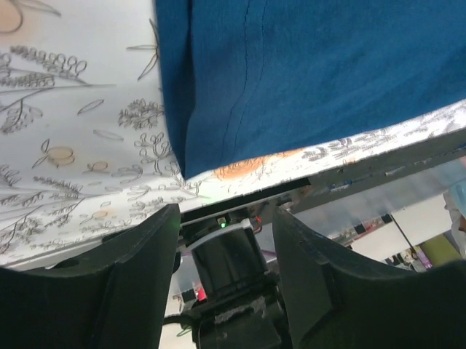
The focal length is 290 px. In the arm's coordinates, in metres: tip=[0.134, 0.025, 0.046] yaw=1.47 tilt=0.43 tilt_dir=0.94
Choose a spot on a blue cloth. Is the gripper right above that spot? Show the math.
Blue cloth: pixel (266, 76)
Spot straight below the gripper: (206, 168)
Error right in the image ≈ 0.028 m
Error up in the image ≈ 0.057 m
Image right, in the arm's axes = (cos(yaw), sin(yaw)) = (cos(1.47), sin(1.47)) = (0.101, 0.995)
Image up, in the arm's axes = (-sin(yaw), cos(yaw)) = (-0.995, 0.101)
Move = error right × image right + error up × image up = 0.028 × (0.101, 0.995) + 0.057 × (-0.995, 0.101) = (-0.054, 0.034) m
New position = tip + move = (0.134, 0.025) + (-0.054, 0.034) = (0.080, 0.059) m
Distance to move = √((-0.054)² + 0.034²) = 0.064 m
Lined up (within 0.02 m)? 0.064 ≥ 0.02, so no
